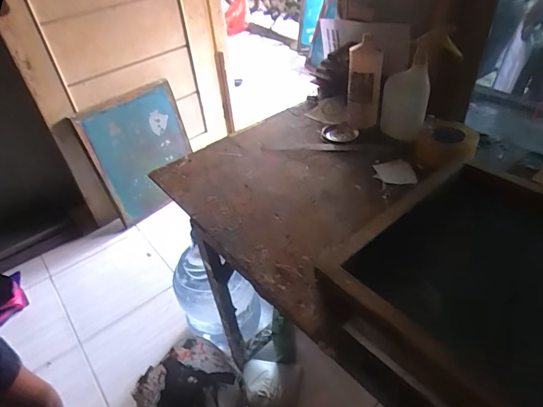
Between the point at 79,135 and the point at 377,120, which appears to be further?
the point at 79,135

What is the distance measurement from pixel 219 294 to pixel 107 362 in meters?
0.62

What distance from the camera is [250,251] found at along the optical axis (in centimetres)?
72.1

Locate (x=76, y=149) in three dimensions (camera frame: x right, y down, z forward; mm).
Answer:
(-786, -217, 1503)

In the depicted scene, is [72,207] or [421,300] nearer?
[421,300]

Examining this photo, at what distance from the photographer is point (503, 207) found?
0.72 m

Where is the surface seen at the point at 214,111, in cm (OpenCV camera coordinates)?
(-30.3, -48.5, 197.1)

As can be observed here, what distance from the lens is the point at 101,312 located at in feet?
4.74

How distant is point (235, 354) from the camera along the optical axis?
1121 mm

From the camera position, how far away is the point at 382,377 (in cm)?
52.3

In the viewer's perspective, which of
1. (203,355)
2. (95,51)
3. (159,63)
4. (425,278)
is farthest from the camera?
(159,63)

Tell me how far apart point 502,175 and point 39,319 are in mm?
1577

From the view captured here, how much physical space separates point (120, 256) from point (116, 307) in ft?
0.85

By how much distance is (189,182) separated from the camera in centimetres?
92.3

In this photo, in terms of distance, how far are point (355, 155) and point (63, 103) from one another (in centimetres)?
113.4

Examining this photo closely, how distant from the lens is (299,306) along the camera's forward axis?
0.62m

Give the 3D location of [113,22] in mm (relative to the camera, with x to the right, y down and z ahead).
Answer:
(-612, -702, 1446)

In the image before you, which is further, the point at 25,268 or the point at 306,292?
the point at 25,268

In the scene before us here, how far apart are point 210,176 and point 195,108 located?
99.7 cm

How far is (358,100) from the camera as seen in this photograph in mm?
1011

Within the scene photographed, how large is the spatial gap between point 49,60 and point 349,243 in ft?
4.29

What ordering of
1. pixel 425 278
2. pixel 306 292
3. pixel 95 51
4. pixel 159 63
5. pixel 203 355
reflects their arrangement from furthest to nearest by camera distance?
pixel 159 63 → pixel 95 51 → pixel 203 355 → pixel 425 278 → pixel 306 292

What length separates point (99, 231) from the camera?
1741 mm
